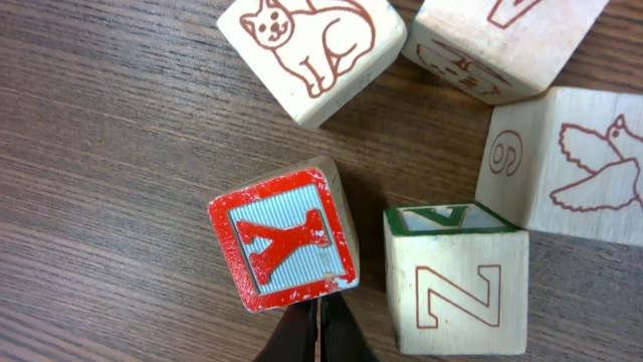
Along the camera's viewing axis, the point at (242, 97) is 10 cm out.
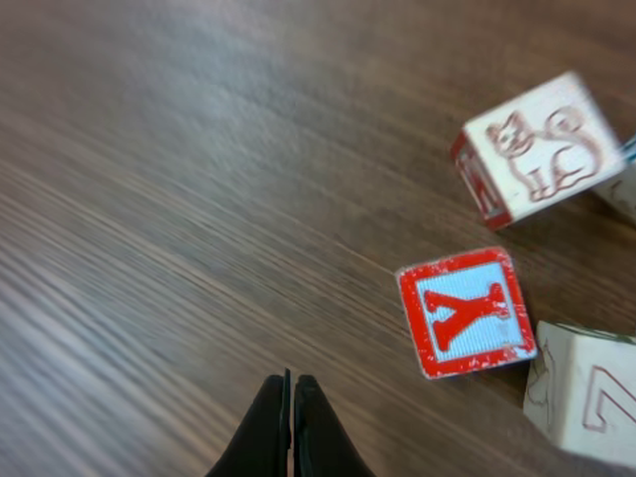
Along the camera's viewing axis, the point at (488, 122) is 12 cm out.
